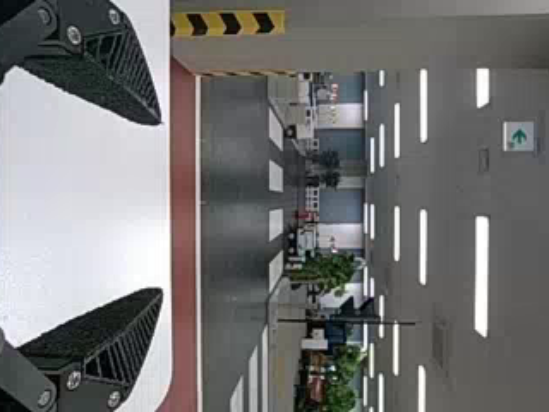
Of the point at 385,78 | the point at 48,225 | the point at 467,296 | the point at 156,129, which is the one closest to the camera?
the point at 48,225

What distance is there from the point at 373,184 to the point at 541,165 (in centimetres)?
653.9

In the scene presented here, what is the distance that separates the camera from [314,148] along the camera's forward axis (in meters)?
10.099

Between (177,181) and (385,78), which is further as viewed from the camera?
(385,78)

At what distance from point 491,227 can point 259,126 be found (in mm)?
3591

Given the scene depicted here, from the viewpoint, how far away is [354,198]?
10.002m

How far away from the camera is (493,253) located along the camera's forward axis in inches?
138.82

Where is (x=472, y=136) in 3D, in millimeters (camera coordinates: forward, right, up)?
(4047, 2251, 790)

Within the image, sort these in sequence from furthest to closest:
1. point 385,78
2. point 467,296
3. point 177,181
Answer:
point 385,78 > point 467,296 > point 177,181

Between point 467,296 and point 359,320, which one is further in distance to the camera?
point 359,320

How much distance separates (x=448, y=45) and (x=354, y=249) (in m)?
8.246

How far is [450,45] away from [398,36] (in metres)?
0.380

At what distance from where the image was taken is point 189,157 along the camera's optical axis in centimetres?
293.2

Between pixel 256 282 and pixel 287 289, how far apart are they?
2.993 meters

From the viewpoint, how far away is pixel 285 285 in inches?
324.73

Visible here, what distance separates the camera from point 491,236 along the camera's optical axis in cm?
355.5

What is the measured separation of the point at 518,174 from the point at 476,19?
1.670 m

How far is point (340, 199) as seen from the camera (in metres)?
10.063

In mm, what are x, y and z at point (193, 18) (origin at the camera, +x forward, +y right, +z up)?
(2116, -453, 1054)

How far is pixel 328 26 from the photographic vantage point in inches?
80.62

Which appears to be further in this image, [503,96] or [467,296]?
[467,296]

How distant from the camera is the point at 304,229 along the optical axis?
994.9cm

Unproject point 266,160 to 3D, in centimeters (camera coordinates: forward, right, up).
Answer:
(637.9, -11.9, 77.4)
